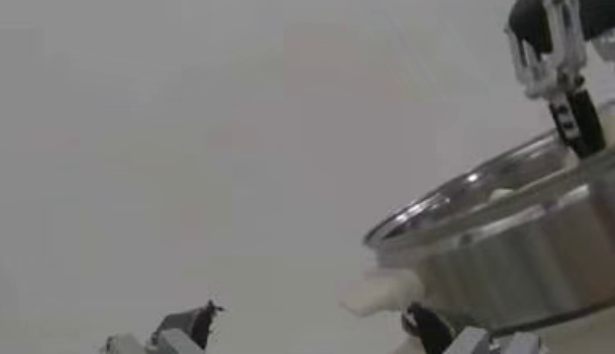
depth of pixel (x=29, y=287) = 0.59 metres
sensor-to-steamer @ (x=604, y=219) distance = 0.26 metres
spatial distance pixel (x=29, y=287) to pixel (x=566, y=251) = 0.57 metres
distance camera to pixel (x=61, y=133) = 0.62 metres
